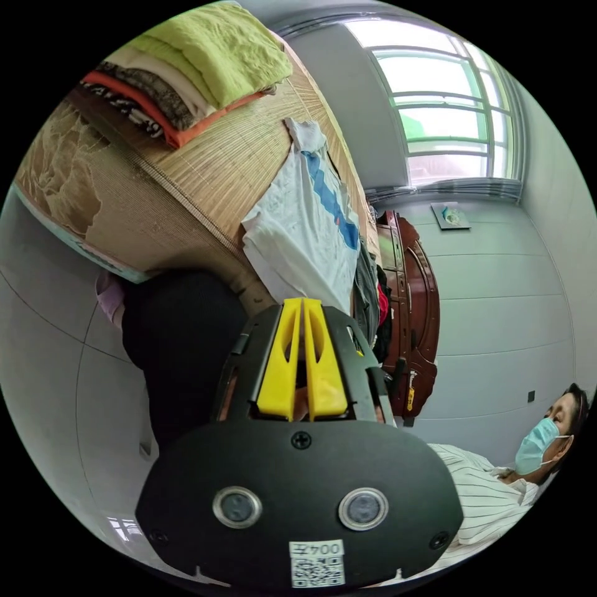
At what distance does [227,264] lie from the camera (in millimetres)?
243

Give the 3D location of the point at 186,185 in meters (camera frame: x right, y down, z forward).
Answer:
(-0.138, -0.140, 0.154)

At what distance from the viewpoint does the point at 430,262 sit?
1.761m

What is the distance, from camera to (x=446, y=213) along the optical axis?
6.198ft

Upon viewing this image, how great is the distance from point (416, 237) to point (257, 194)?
8.069 ft

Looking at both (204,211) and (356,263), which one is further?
(356,263)

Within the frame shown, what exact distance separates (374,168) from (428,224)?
44.85 inches

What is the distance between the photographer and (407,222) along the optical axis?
2134mm

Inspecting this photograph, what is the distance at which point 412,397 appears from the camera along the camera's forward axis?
1.208 metres

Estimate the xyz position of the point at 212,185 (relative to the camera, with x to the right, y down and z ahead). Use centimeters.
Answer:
(-12.1, -15.9, 18.7)

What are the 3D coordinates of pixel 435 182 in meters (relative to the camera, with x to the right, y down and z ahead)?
(2.063, -1.848, 1.830)

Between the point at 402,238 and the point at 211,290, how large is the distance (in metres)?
2.484

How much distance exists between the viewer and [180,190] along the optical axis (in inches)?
5.86

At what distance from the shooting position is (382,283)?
1286 mm

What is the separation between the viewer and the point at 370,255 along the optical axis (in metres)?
1.103

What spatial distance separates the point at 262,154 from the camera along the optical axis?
0.279 metres

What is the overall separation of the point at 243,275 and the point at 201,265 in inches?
2.70

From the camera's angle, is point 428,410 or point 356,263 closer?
point 356,263

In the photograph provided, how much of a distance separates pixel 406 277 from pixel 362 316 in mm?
1259

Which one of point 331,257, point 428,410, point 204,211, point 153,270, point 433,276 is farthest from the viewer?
point 433,276

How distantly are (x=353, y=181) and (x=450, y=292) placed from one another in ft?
5.165

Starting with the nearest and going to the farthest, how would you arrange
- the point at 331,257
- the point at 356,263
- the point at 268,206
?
the point at 268,206 → the point at 331,257 → the point at 356,263

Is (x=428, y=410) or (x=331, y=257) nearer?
(x=331, y=257)
